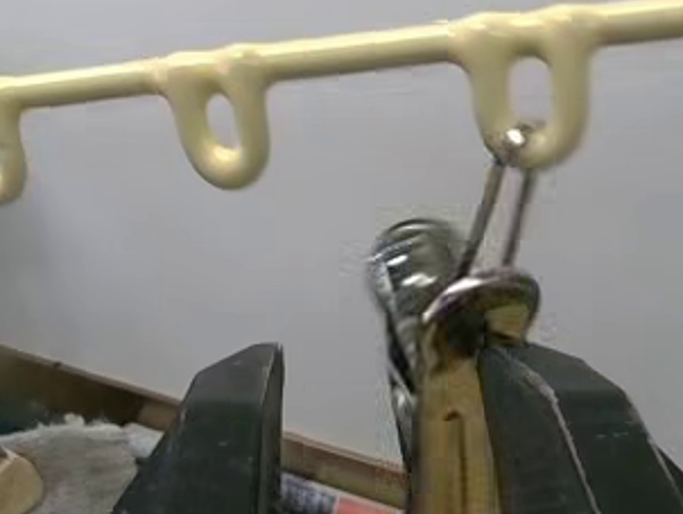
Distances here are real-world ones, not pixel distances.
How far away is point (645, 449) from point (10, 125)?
3.59 inches

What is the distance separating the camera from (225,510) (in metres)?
0.07

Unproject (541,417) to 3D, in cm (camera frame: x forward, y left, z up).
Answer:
(8.0, -1.8, -1.4)

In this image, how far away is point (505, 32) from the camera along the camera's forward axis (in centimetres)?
10.0

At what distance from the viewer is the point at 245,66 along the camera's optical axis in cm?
11.2

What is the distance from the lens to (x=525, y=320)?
106 mm

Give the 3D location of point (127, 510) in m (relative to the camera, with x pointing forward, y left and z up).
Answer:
(0.071, 0.017, -0.021)

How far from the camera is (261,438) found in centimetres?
7.9

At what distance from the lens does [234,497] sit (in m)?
0.07

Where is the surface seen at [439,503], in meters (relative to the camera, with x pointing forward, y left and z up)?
(0.121, -0.013, -0.034)

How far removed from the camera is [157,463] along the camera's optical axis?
0.08 m

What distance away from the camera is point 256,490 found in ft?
0.24

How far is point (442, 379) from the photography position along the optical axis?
107 millimetres
